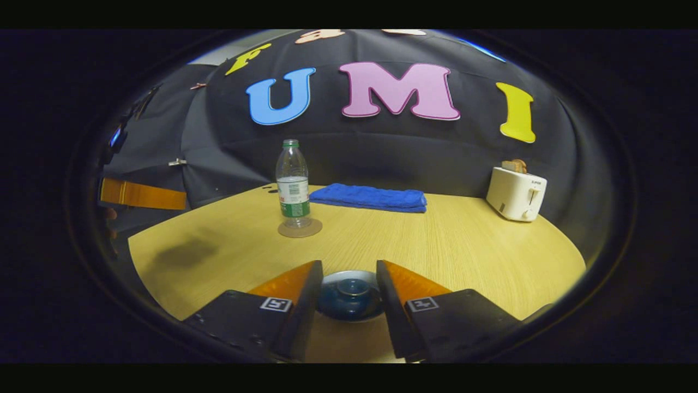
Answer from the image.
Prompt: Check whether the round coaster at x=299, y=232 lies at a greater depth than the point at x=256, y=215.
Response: no

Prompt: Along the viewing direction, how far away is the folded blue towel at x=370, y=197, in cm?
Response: about 54.9 cm

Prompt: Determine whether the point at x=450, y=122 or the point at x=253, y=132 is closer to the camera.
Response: the point at x=450, y=122

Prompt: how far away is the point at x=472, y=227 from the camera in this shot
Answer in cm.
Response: about 34.8 cm

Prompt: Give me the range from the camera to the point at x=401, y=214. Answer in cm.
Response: about 44.8 cm

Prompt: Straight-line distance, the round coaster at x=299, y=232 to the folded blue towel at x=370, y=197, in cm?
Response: about 26.8 cm

